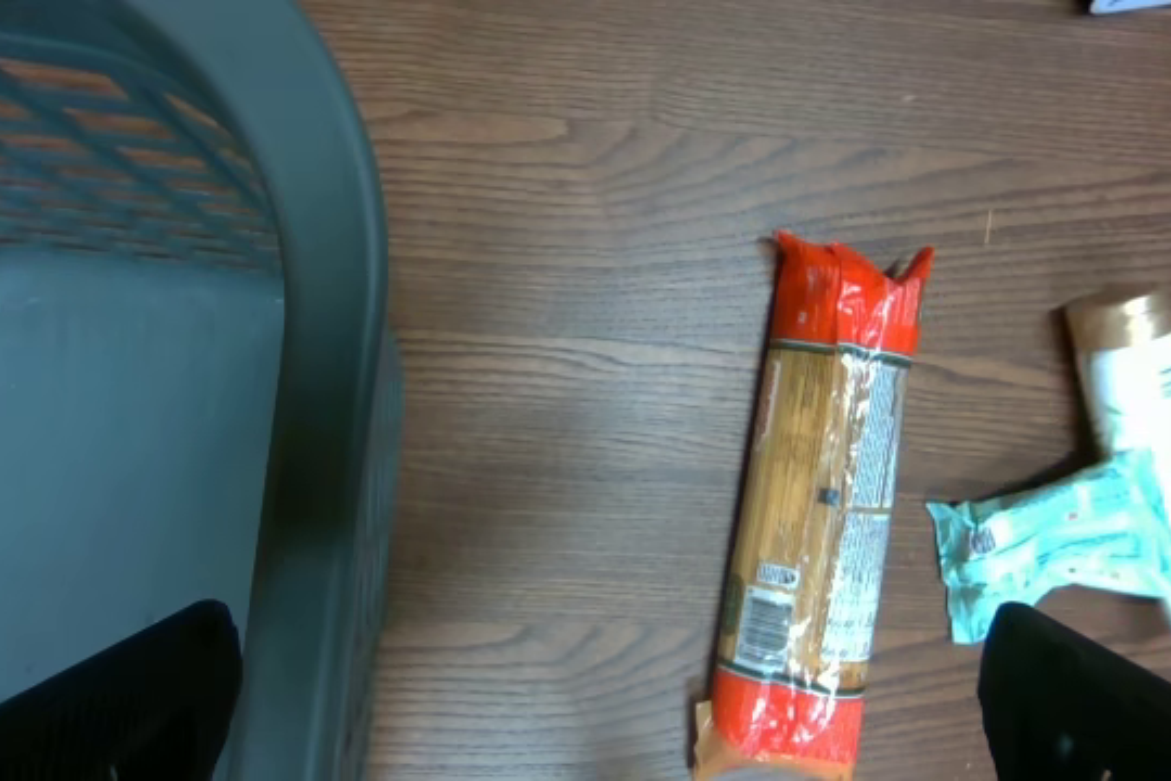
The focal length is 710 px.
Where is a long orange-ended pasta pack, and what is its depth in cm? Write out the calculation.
Pixel: (781, 714)
Opposite edges: (743, 503), (886, 525)
Span in pixels = sqrt((886 - 743)^2 + (525 - 503)^2) = 145 px
Physical span ≈ 7.6 cm
Distance from the camera = focal length * physical span / span in pixels = 710 * 7.6 / 145 = 37.2 cm
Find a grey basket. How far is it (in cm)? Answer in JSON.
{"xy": [146, 272], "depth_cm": 36.0}
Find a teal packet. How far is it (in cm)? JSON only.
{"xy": [1076, 532], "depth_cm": 38.4}
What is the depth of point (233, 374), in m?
0.366
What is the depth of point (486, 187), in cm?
39.2
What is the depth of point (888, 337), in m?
0.369
